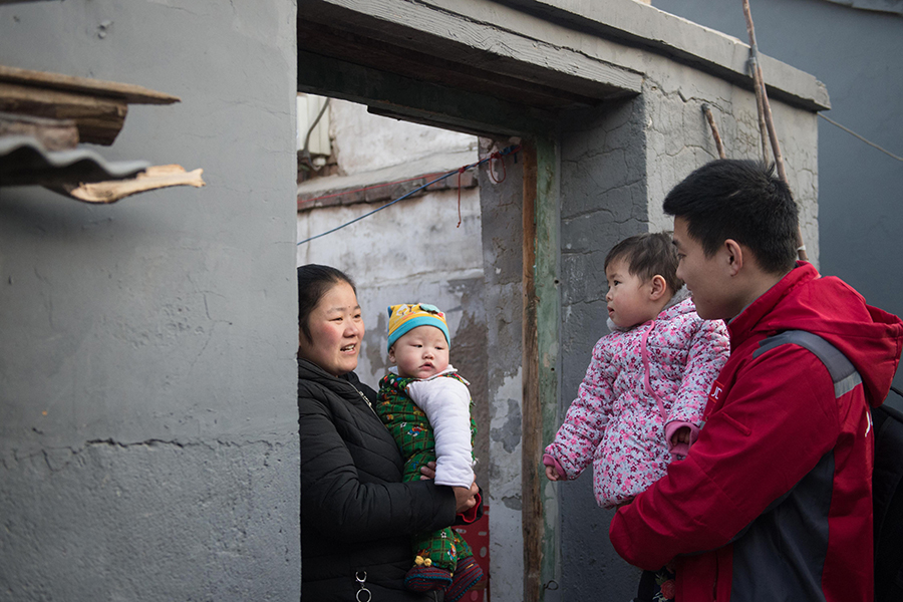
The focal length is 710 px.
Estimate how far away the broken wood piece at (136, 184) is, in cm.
142.8
